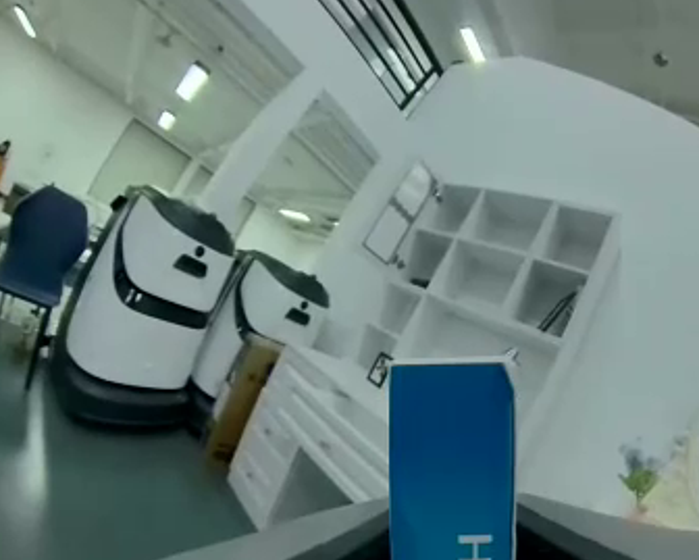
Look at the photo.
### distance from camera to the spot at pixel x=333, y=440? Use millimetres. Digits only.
762

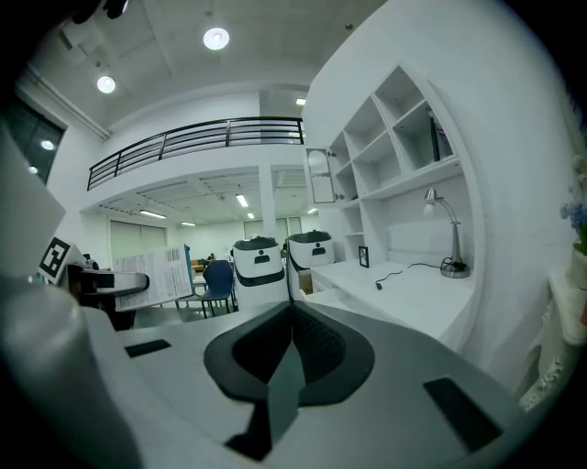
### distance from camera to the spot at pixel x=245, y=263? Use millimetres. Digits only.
1401

